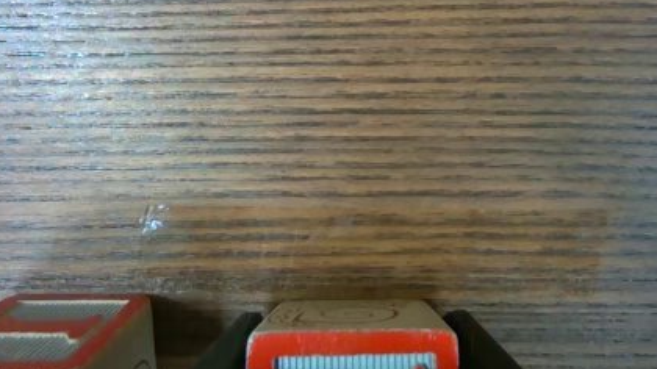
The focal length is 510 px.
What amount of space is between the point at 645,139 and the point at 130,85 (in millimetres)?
99

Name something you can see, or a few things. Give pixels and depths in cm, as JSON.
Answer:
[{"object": "red-faced wooden letter cube", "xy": [352, 349], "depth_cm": 7.1}]

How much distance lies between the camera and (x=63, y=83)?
0.099 metres

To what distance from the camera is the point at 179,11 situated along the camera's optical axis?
9.5cm

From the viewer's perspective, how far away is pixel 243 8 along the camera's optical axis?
0.094m

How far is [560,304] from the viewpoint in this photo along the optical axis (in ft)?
0.328

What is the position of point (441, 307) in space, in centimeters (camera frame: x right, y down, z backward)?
(2.3, 2.5, -10.2)

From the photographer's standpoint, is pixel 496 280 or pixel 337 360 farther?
pixel 496 280

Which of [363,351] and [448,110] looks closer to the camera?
[363,351]

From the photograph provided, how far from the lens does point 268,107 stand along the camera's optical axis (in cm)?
9.7

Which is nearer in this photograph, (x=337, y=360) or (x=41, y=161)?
(x=337, y=360)

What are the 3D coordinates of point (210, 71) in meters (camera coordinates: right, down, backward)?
(-0.022, -0.022, -0.097)

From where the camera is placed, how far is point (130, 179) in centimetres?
10.1

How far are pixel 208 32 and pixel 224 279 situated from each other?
0.158 feet

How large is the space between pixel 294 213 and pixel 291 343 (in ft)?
0.108

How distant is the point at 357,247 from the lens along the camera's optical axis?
0.101 metres

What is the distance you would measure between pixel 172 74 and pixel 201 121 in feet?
0.034

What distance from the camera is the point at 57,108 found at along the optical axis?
10.0 cm
